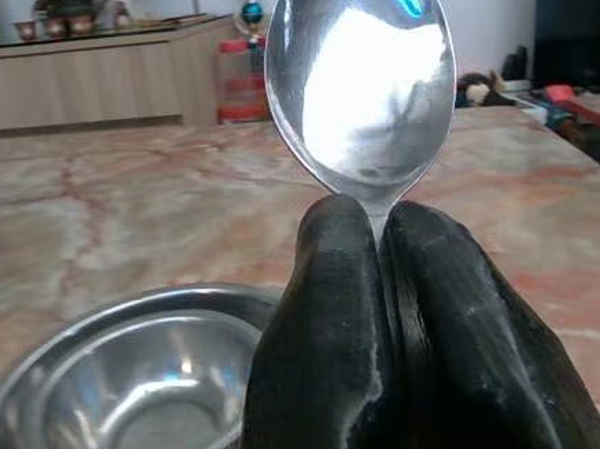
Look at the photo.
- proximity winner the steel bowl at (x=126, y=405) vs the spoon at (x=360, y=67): spoon
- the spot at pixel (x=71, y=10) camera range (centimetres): 110.3
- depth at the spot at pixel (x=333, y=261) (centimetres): 7.3
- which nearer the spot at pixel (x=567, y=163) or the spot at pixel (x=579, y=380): spot at pixel (x=579, y=380)
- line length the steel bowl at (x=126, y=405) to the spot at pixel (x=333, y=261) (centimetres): 25.8
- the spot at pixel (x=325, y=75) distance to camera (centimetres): 11.6
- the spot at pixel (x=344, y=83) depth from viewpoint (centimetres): 11.6
